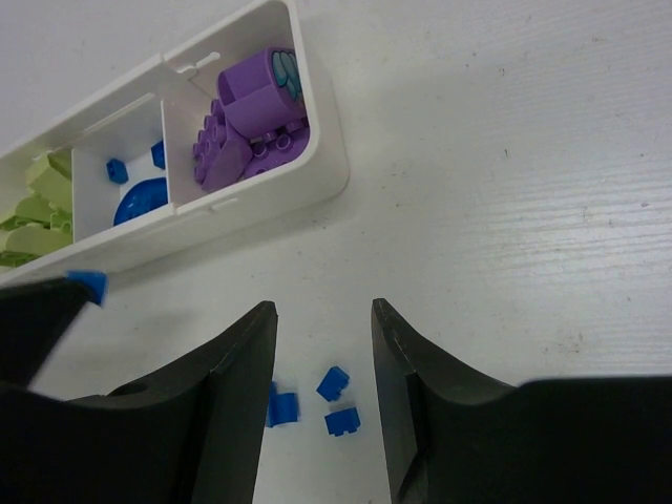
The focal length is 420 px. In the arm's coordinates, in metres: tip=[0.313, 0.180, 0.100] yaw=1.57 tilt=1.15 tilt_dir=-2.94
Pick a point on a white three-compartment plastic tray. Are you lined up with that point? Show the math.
White three-compartment plastic tray: at (160, 100)
Spot straight below the gripper: (392, 321)
Error right in the picture ≈ -0.128 m
Error up in the picture ≈ 0.139 m
Picture right, in the arm's axes = (cos(yaw), sin(yaw)) = (cos(1.57), sin(1.57)) = (0.001, 1.000)
Picture up, in the arm's axes = (-sin(yaw), cos(yaw)) = (-1.000, 0.001)
Move = error right × picture right + error up × picture up = -0.128 × (0.001, 1.000) + 0.139 × (-1.000, 0.001) = (-0.139, -0.128) m
Goal = tip + move = (0.313, 0.180) + (-0.139, -0.128) = (0.174, 0.052) m
Length of the move = √((-0.139)² + (-0.128)²) = 0.189 m
Lined up (within 0.02 m)? 0.189 ≥ 0.02, so no
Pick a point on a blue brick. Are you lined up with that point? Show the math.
Blue brick: at (337, 378)
Spot straight below the gripper: (392, 321)
Error right in the picture ≈ -0.030 m
Error up in the picture ≈ -0.029 m
Picture right, in the arm's axes = (cos(yaw), sin(yaw)) = (cos(1.57), sin(1.57)) = (0.001, 1.000)
Picture up, in the arm's axes = (-sin(yaw), cos(yaw)) = (-1.000, 0.001)
Move = error right × picture right + error up × picture up = -0.030 × (0.001, 1.000) + (-0.029) × (-1.000, 0.001) = (0.029, -0.030) m
Goal = tip + move = (0.313, 0.180) + (0.029, -0.030) = (0.342, 0.150) m
Length of the move = √(0.029² + (-0.030)²) = 0.042 m
Lined up (within 0.02 m)? 0.042 ≥ 0.02, so no
